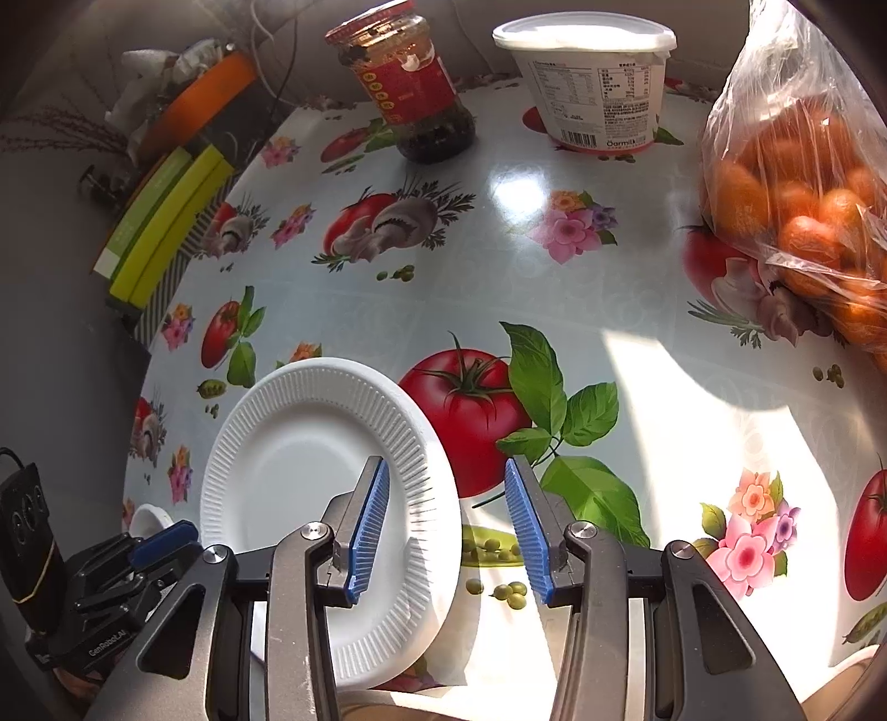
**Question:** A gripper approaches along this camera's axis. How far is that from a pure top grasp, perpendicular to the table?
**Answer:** 32 degrees

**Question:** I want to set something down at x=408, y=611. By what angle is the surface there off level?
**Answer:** 30 degrees

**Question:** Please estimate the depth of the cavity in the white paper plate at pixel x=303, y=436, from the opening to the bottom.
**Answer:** 1.5 centimeters

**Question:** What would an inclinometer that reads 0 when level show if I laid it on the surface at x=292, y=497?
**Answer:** 1 degree

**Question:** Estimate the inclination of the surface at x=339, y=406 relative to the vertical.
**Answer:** 66 degrees

